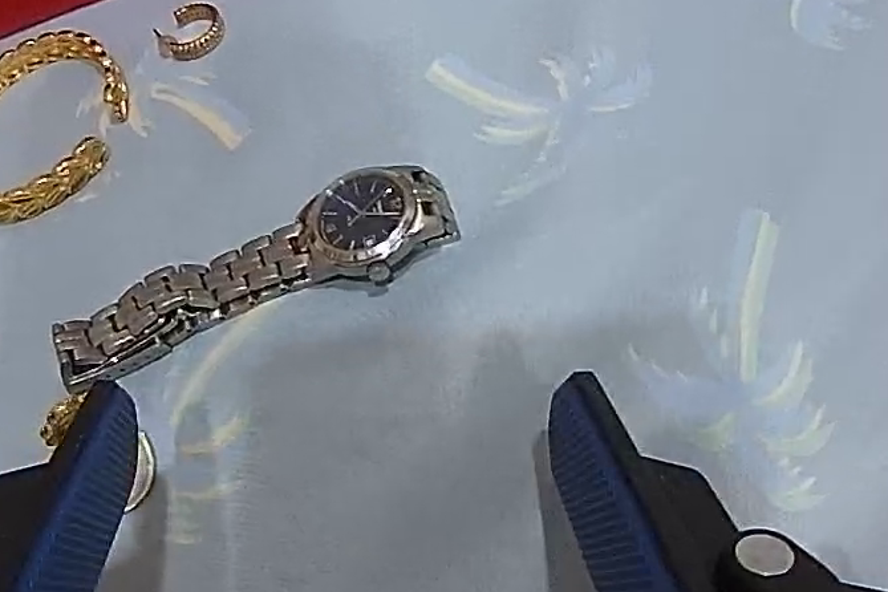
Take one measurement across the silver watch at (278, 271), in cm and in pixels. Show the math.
Physical size ≈ 8.7 cm
Edges: (62, 380), (443, 189)
Apparent size = √((443 - 62)² + (380 - 189)²) = 426 px
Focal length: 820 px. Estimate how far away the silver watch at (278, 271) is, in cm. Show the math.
Distance = focal length × physical size / apparent size = 820 × 8.7 / 426 = 16.7 cm
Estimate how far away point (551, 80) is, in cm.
17.9
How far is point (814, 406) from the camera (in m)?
0.124
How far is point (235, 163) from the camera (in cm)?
18.7
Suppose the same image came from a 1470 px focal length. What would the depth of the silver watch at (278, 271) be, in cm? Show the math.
Distance = focal length × physical size / apparent size = 1470 × 8.7 / 426 = 30.0 cm
